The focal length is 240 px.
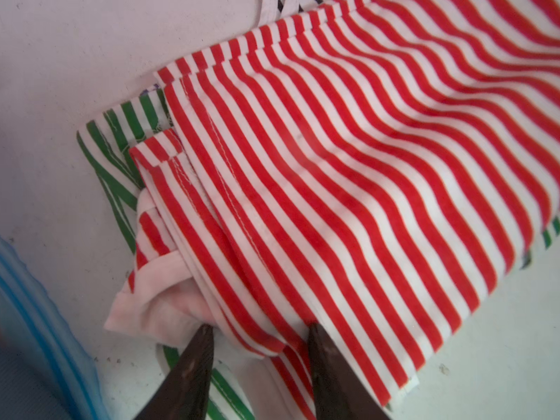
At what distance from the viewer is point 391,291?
0.354ft

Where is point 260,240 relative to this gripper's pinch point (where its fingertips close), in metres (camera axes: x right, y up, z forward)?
(0.000, 0.037, 0.007)

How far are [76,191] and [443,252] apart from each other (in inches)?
7.64

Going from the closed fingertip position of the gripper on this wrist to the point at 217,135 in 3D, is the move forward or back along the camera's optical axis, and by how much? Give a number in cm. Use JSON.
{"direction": "forward", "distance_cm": 1.9}

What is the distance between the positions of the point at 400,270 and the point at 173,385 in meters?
0.096

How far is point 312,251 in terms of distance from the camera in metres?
0.101

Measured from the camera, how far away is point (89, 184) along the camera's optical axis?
0.129m

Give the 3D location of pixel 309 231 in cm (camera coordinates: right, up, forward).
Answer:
(1.2, -0.9, 10.4)

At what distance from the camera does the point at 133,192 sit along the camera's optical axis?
0.120 metres

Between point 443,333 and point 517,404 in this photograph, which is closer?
point 443,333

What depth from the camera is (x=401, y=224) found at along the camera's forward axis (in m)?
0.109

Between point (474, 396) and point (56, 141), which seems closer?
point (56, 141)

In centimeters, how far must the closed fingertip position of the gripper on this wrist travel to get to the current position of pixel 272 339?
0.6

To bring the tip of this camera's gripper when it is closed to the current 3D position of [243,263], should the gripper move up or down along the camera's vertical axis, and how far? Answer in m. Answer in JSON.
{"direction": "up", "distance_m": 0.028}

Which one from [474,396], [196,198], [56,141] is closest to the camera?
[196,198]

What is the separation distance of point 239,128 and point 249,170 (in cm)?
2.2

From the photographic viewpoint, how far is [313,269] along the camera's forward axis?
0.098 meters

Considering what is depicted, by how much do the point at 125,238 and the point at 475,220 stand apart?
17.6 cm

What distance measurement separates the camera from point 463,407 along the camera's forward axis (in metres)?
0.167

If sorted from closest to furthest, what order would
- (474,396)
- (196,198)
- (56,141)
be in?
(196,198) → (56,141) → (474,396)

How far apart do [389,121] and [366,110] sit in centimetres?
1.3

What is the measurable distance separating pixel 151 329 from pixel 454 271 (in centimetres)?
13.4

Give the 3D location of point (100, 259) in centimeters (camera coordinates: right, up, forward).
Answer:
(-10.3, -2.6, 12.5)

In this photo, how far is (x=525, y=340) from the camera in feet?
0.612

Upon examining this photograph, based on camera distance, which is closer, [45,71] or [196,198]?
[196,198]

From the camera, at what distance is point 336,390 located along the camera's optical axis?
65mm

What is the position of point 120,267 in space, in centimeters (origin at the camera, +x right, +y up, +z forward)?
(-9.2, -3.1, 12.7)
